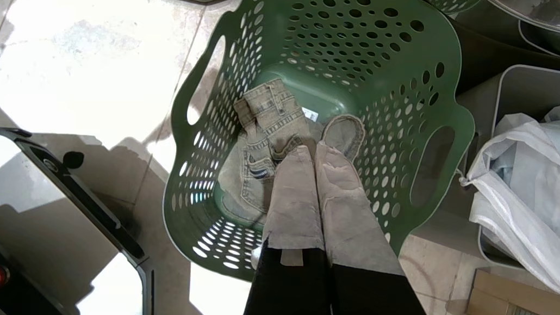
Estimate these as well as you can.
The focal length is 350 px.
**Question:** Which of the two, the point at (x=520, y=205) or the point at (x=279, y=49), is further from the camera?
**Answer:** the point at (x=279, y=49)

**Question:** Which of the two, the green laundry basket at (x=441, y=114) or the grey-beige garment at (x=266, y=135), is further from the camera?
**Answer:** the grey-beige garment

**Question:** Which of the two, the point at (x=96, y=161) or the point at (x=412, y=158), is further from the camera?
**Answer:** the point at (x=96, y=161)

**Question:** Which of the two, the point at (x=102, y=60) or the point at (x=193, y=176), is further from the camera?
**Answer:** the point at (x=102, y=60)

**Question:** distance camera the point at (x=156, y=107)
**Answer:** 68.6 centimeters

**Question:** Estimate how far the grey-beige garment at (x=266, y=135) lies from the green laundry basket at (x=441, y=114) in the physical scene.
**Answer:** 24.4 centimeters

